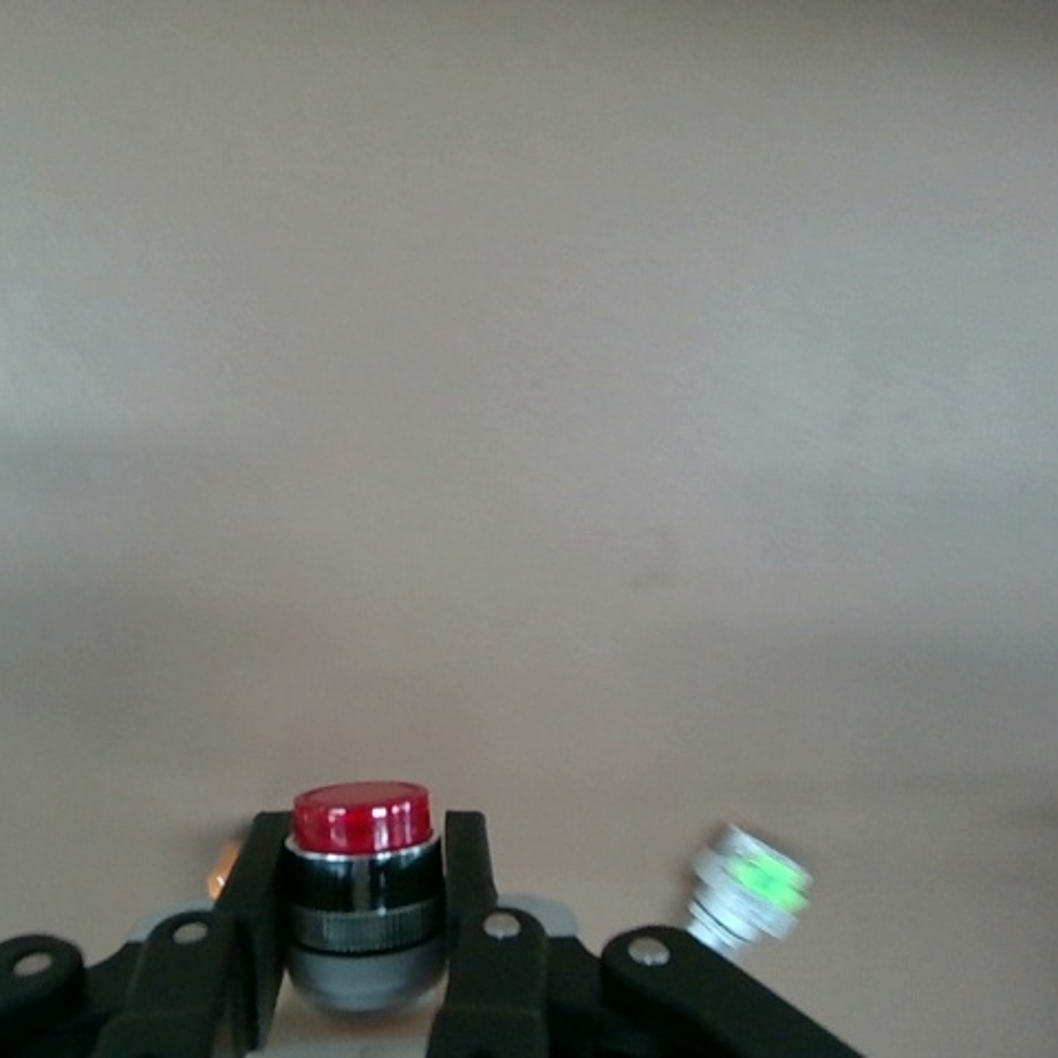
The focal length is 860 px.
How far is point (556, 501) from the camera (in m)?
0.428
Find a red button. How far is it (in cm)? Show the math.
Location: (351, 816)
Edge pixels: (294, 817), (428, 817)
Size in pixels = 428 - 294 = 134 px
Physical size: about 2.2 cm
Distance from the camera = focal length * physical size / size in pixels = 860 * 2.2 / 134 = 14.1 cm
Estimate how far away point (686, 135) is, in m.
0.403
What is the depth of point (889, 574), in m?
0.432
